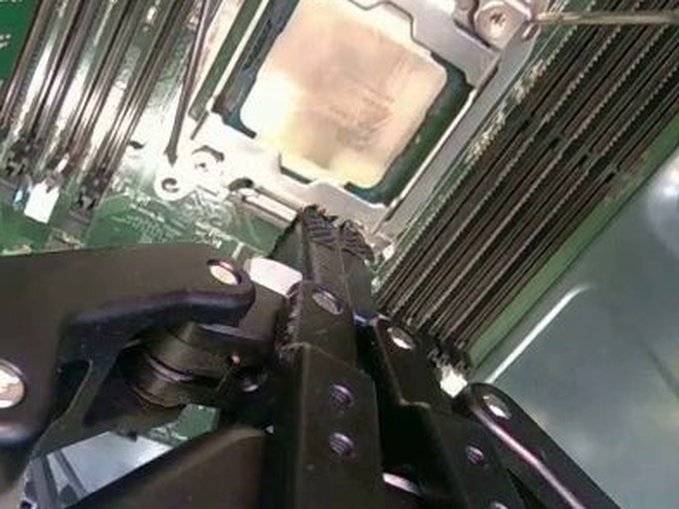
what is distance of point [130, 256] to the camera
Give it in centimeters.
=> 10.2 cm
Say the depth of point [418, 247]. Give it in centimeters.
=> 20.9 cm
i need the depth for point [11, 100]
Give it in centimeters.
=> 17.5 cm
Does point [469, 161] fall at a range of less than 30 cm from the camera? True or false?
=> true
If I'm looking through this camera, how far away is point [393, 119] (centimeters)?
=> 18.4 cm
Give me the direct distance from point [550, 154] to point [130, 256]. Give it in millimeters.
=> 135 mm
